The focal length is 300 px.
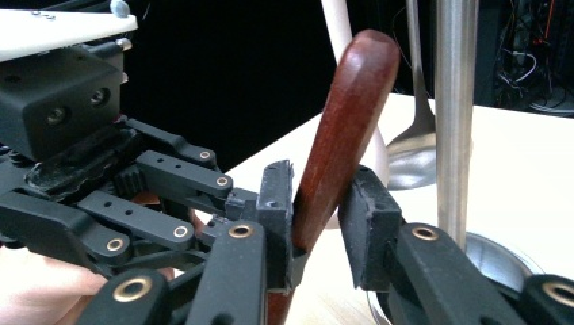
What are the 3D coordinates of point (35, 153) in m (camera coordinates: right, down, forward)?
(-0.098, -0.003, 0.114)

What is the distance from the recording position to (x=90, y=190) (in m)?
0.13

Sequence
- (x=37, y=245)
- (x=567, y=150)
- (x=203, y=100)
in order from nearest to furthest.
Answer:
(x=37, y=245) → (x=567, y=150) → (x=203, y=100)

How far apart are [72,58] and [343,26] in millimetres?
132

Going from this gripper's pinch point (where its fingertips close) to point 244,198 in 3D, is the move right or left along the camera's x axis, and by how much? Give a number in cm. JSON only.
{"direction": "left", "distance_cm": 2.9}

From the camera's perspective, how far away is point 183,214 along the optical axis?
0.16m

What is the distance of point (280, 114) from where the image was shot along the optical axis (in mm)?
1317

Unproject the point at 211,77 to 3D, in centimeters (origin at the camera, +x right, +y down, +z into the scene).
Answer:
(-27.8, -31.4, 108.9)

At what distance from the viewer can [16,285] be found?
13.8 cm

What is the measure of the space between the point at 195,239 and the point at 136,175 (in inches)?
2.11

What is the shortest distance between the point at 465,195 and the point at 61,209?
218mm

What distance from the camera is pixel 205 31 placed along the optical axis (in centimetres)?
102.1

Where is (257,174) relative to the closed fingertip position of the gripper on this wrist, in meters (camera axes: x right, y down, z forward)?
(-0.058, 0.013, 0.389)

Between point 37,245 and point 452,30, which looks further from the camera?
point 452,30

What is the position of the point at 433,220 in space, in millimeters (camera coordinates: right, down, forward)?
(163, 64, 325)

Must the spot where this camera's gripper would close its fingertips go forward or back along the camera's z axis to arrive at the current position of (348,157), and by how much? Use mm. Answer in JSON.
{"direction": "back", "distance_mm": 36}

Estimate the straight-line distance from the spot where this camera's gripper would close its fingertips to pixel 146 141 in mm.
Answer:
97

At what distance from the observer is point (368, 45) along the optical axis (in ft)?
0.21

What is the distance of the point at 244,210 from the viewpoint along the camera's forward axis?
13.4 cm

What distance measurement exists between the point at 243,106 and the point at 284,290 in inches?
45.81

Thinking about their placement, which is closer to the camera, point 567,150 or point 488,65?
point 567,150

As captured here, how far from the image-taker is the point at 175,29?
965 mm

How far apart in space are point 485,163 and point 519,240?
0.12 m

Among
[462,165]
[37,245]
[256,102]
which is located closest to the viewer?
[37,245]

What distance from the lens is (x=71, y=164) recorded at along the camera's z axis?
0.416ft

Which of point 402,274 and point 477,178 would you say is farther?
point 477,178

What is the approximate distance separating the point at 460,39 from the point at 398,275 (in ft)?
0.40
